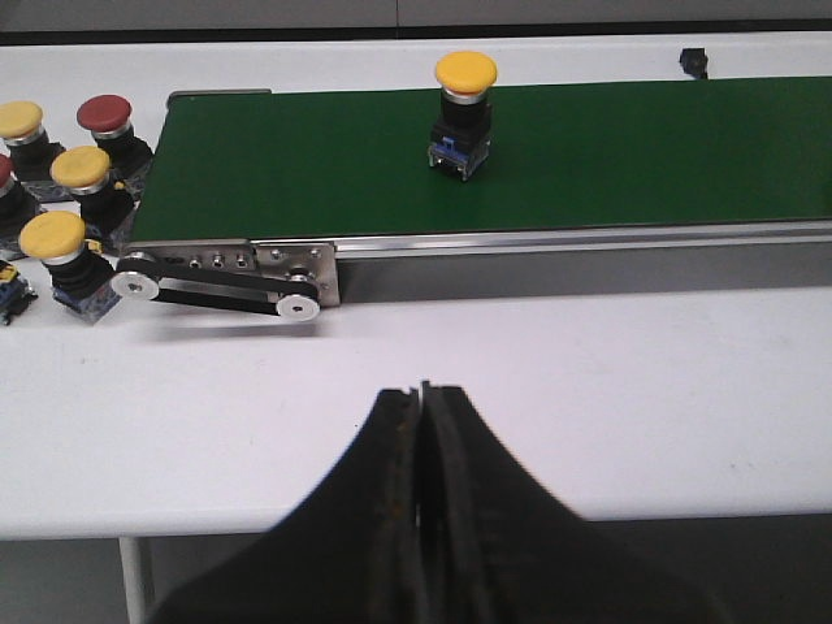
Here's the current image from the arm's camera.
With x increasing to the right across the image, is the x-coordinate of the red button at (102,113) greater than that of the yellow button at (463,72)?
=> No.
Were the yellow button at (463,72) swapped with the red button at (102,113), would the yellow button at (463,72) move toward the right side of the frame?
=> No.
